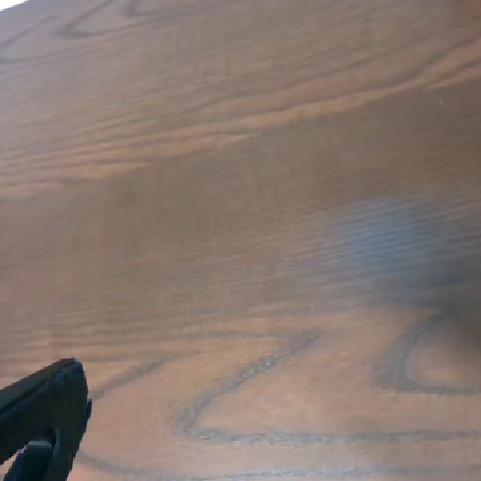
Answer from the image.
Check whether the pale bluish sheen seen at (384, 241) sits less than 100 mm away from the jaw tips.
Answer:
nope
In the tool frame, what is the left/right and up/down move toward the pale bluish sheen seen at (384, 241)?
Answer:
right 63 mm / down 57 mm
